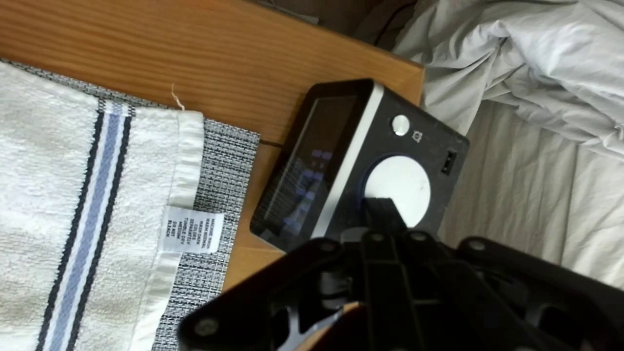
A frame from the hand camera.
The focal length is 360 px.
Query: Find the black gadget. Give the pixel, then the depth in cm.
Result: 358,160, 16.7 cm
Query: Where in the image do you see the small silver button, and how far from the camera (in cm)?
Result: 400,125, 17.4 cm
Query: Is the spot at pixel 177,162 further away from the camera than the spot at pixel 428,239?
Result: yes
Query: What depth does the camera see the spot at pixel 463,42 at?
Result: Looks like 41.5 cm.
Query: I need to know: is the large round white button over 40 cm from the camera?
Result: no
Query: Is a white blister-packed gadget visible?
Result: no
